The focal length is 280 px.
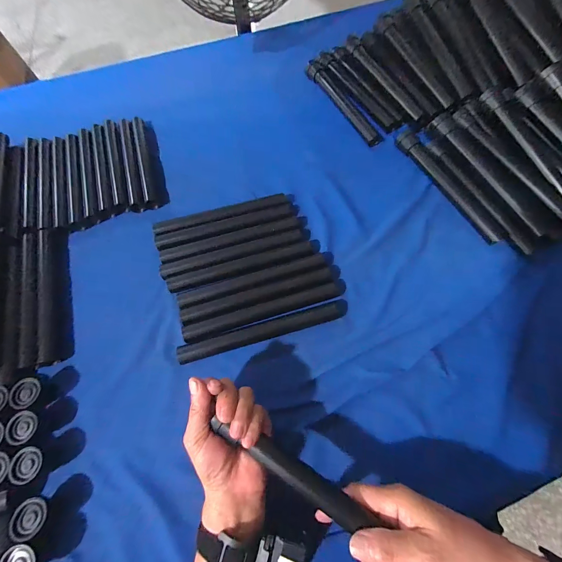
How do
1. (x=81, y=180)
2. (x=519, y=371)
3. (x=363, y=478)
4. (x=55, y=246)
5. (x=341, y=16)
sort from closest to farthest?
(x=363, y=478) → (x=519, y=371) → (x=55, y=246) → (x=81, y=180) → (x=341, y=16)

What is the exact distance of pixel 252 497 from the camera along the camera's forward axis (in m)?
0.272

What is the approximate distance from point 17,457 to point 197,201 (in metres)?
0.424

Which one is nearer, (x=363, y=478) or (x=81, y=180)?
(x=363, y=478)

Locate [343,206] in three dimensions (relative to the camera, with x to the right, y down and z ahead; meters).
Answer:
(0.108, -0.129, 0.485)

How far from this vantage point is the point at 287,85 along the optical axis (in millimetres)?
666

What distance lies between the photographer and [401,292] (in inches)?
16.23

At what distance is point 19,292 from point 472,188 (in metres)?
0.726

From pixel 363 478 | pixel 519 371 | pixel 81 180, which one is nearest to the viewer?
pixel 363 478

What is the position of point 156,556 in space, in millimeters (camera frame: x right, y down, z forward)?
(-134, 294, 300)

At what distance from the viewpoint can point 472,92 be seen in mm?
483

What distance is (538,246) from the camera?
0.416 m

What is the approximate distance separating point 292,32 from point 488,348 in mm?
827

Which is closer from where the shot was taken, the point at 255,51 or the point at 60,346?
the point at 60,346

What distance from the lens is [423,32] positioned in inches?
20.86

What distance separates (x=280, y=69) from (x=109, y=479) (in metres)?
0.851

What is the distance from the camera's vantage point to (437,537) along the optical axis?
232 mm

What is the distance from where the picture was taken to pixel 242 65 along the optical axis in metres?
0.685

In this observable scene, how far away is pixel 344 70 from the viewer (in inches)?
23.36

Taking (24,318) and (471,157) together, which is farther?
(471,157)

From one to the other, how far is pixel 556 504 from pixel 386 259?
1.124 metres

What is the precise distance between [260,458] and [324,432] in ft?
0.332

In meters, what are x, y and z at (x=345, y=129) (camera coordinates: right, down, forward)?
(0.129, -0.303, 0.562)
